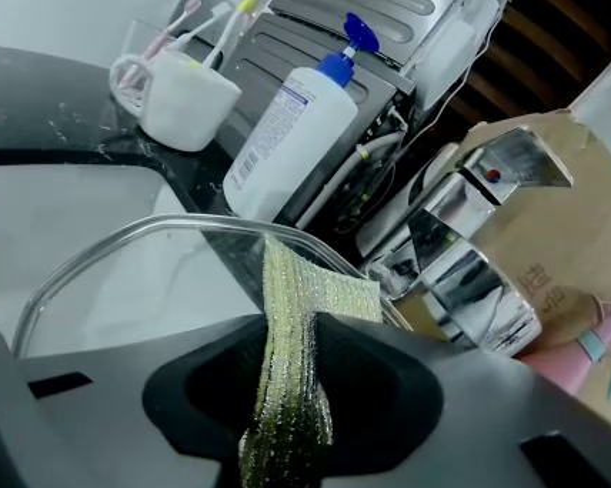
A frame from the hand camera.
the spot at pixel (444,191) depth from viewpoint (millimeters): 134
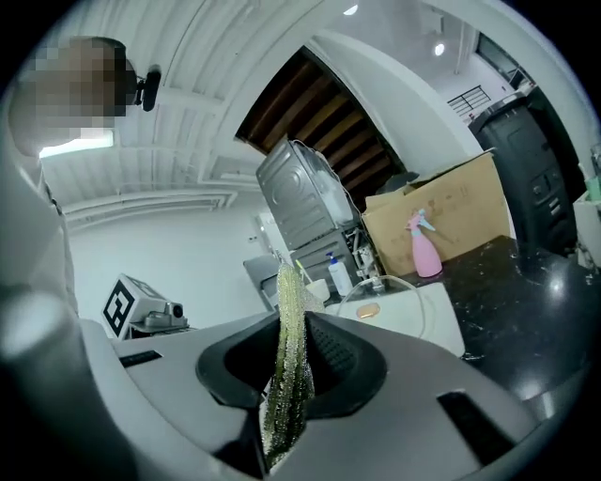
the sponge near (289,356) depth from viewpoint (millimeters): 77
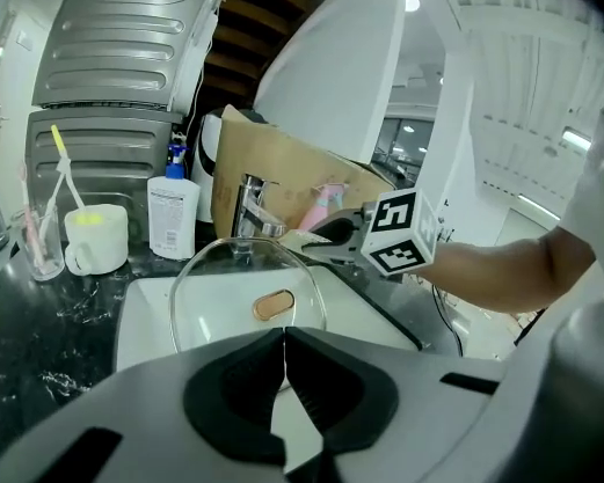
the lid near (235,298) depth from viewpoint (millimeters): 318
